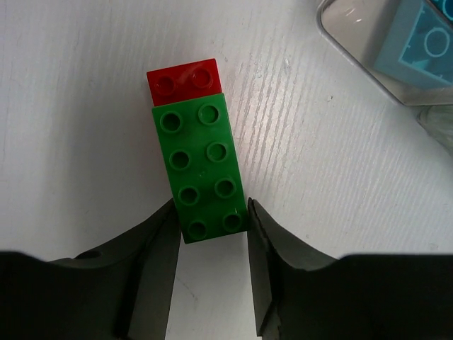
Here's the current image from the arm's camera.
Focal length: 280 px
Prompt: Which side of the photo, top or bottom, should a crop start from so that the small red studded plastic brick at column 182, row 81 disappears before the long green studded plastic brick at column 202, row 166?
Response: Top.

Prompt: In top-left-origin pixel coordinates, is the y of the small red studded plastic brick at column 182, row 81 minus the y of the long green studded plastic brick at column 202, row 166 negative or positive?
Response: Negative.

